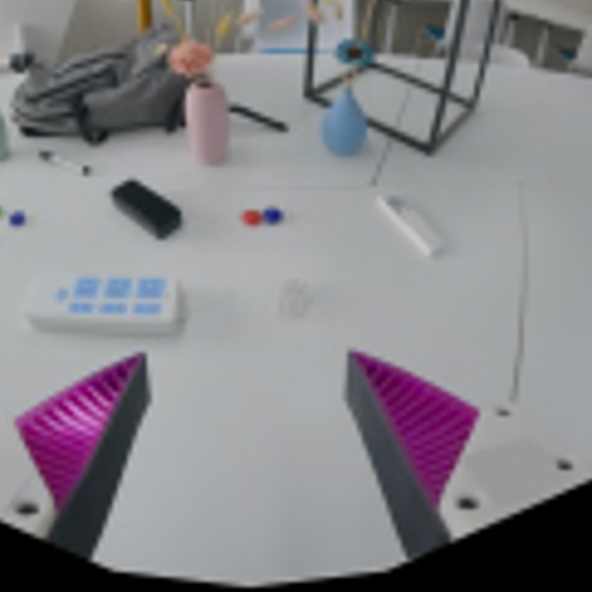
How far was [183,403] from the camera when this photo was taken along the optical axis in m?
0.482

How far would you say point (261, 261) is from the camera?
2.075ft

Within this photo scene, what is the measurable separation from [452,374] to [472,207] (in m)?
0.361

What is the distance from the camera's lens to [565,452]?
0.283 feet

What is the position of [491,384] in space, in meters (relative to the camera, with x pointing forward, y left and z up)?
(0.521, -0.260, -0.129)

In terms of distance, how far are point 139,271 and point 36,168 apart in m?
0.390

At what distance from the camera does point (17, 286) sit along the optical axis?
550mm

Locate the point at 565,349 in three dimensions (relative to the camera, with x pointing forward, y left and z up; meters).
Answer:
(0.552, -0.408, -0.106)

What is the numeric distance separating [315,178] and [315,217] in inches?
4.37

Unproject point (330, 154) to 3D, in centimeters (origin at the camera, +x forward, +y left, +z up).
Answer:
(82.7, -7.3, 28.1)

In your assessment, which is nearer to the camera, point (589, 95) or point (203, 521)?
point (203, 521)

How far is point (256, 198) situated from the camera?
723 mm

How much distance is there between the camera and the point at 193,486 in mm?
421

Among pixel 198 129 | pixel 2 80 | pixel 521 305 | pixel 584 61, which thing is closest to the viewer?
pixel 521 305

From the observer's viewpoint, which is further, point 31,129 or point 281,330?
point 31,129

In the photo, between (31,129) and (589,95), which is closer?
(31,129)

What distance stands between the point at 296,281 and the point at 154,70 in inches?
21.31

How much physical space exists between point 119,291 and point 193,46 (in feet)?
1.280

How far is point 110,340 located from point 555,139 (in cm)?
114.9

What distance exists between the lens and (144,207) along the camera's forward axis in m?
0.639

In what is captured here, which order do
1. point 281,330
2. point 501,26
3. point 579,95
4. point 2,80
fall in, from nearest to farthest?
point 281,330 < point 2,80 < point 579,95 < point 501,26

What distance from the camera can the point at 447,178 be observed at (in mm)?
802

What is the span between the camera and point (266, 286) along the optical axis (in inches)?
23.77
